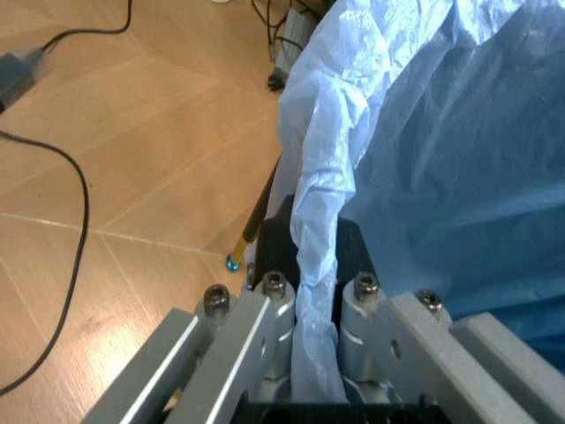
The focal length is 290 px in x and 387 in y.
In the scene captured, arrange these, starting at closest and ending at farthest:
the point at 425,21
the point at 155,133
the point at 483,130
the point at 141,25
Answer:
the point at 425,21 → the point at 483,130 → the point at 155,133 → the point at 141,25

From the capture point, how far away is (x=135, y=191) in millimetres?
632

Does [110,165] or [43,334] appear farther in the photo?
[110,165]

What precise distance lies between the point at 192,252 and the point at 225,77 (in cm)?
42.6

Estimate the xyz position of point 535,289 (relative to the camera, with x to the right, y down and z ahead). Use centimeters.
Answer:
(16.3, 3.6, 18.4)

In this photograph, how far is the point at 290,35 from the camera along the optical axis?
0.948 meters

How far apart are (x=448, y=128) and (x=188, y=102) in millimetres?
717

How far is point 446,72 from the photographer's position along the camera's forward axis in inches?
6.08

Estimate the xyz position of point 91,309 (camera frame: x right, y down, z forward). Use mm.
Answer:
(-355, 133, 526)

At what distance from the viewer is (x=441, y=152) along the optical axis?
17.6cm

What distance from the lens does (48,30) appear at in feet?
2.242

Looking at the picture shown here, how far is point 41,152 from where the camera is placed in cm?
58.5

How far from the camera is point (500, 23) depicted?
0.455 feet

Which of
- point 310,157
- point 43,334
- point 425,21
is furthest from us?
point 43,334

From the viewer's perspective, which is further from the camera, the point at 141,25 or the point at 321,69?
the point at 141,25

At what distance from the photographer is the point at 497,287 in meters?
0.197

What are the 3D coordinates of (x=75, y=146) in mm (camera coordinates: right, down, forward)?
(-451, -110, 616)

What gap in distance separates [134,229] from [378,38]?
0.614m

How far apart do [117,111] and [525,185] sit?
76.1 cm

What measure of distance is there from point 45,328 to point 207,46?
26.49 inches

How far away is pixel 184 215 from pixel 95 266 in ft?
0.614

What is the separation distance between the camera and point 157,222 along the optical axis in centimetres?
62.7

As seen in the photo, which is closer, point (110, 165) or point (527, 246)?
point (527, 246)
